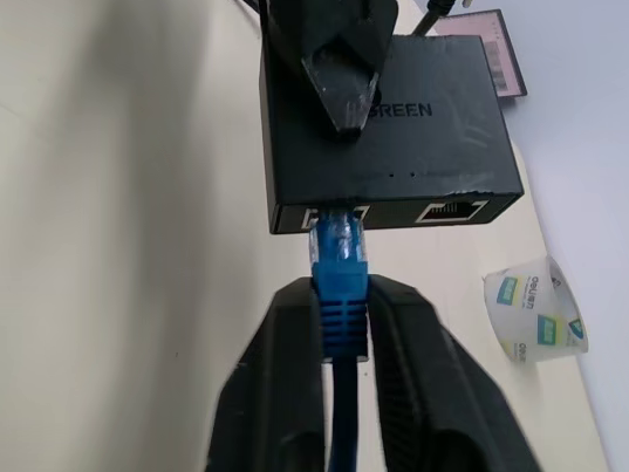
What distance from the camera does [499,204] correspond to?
12.0 cm

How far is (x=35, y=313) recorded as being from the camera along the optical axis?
13.2 cm

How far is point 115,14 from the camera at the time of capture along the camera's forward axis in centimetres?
20.8

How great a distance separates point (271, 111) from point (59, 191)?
91mm

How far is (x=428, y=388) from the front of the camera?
64 millimetres

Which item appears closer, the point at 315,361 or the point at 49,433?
the point at 315,361

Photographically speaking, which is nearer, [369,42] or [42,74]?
[369,42]

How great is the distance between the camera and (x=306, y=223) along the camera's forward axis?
11.1cm

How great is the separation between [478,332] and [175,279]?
306 millimetres

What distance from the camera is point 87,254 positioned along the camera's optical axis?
0.502 feet

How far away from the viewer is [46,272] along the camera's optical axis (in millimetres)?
140

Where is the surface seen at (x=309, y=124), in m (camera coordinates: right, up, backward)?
(-0.001, 0.025, -0.107)

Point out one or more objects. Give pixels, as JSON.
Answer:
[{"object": "blue Ethernet cable", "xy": [339, 275]}]

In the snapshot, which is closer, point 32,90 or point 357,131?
point 357,131

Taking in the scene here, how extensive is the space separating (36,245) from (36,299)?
0.058 ft

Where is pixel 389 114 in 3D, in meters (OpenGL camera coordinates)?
(0.018, 0.029, -0.112)

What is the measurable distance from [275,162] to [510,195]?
0.192ft

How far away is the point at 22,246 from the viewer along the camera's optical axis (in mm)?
137
